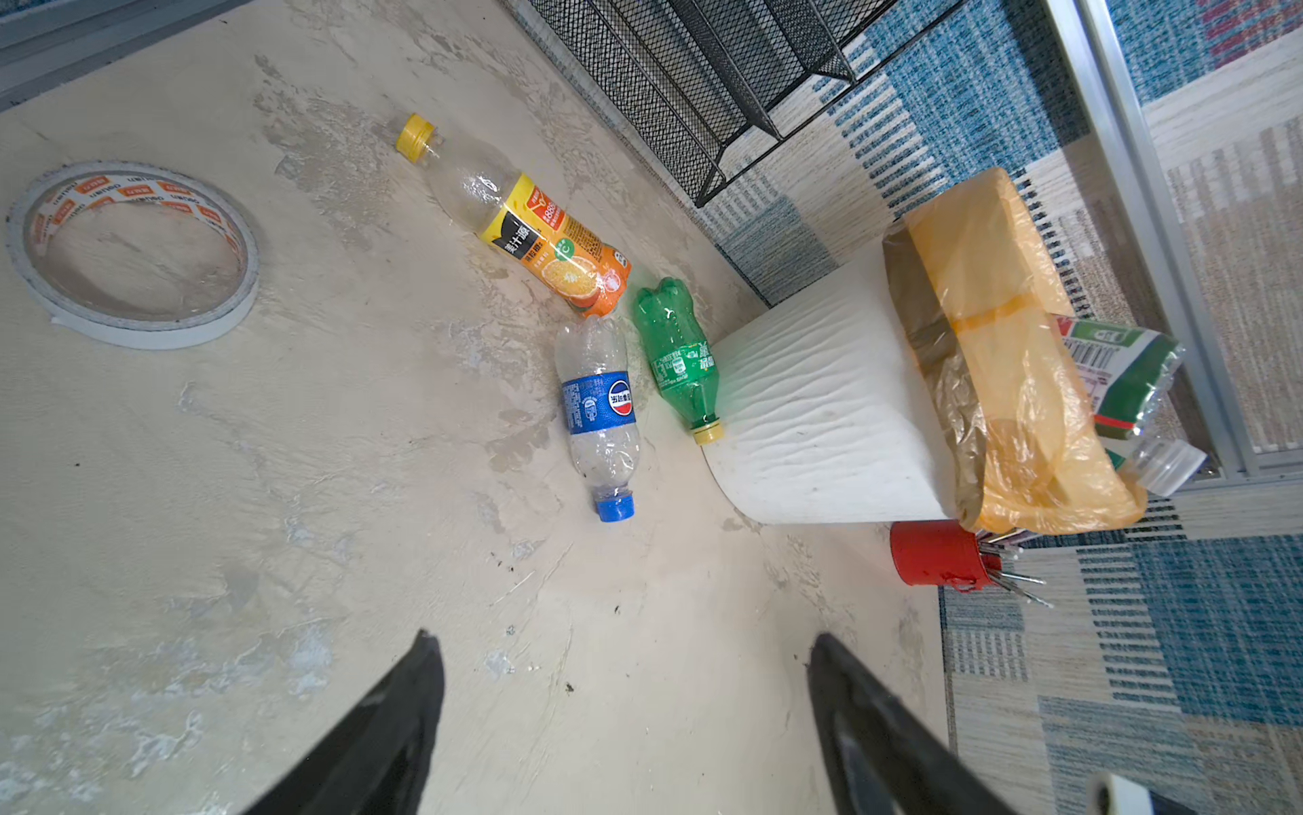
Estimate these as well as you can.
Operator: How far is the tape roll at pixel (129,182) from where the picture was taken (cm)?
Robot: Close to 24.2 centimetres.
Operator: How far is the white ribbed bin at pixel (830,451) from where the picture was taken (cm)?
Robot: Close to 38.9 centimetres.
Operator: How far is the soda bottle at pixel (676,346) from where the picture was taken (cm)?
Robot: Close to 44.9 centimetres.
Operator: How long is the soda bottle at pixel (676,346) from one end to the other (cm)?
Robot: It measures roughly 15.4 centimetres.
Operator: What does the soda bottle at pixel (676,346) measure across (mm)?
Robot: roughly 60 millimetres
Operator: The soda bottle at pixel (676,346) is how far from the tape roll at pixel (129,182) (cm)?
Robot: roughly 38.1 centimetres
